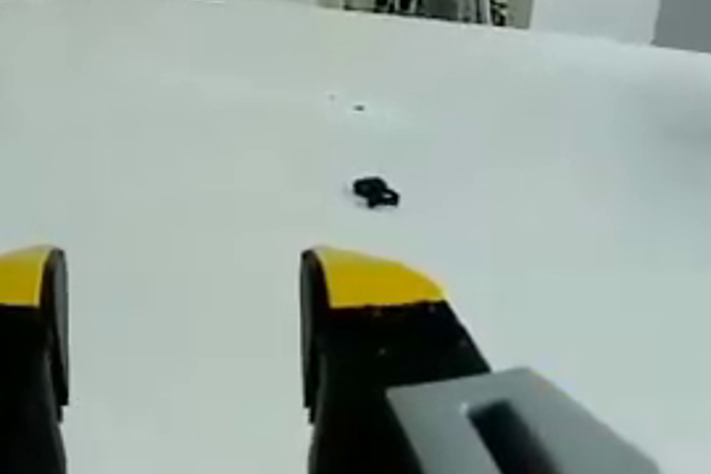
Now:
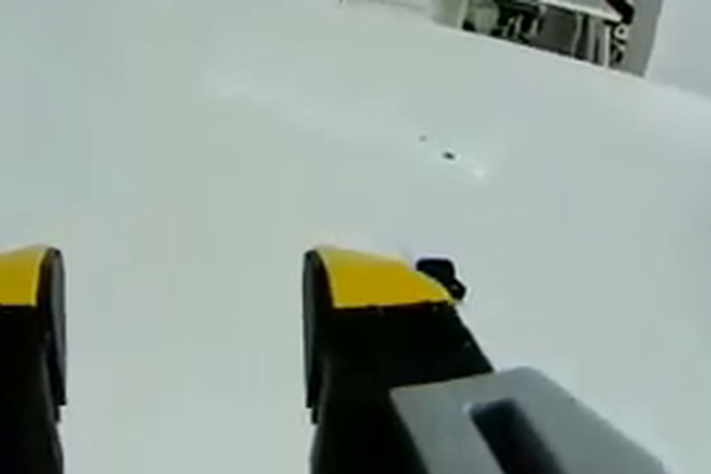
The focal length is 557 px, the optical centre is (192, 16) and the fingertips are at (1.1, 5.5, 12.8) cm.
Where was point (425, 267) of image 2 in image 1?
[362, 191]
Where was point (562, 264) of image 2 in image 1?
[484, 184]
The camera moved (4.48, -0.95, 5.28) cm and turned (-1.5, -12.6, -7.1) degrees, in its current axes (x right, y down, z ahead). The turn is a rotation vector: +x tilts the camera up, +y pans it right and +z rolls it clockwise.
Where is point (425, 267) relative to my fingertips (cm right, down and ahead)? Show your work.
Match in image 1: (362, 191)
Lens distortion: too large to triangulate
Depth ≈ 24.4 cm
Right of the camera ≈ 11.8 cm
Down from the camera ≈ 12.8 cm
Offset = (right, down, depth) - fingertips = (11.8, 12.8, 24.4) - (1.1, 5.5, 12.8) = (10.7, 7.3, 11.6) cm
If I closed now, would that point be between the fingertips? no
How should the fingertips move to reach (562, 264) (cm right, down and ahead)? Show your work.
Match in image 1: (484, 184)
Lens distortion: too large to triangulate
Depth ≈ 25.7 cm
Right of the camera ≈ 22.4 cm
Down from the camera ≈ 15.1 cm
Offset = (right, down, depth) - fingertips = (22.4, 15.1, 25.7) - (1.1, 5.5, 12.8) = (21.3, 9.6, 12.9) cm
If I closed now, would that point be between the fingertips? no
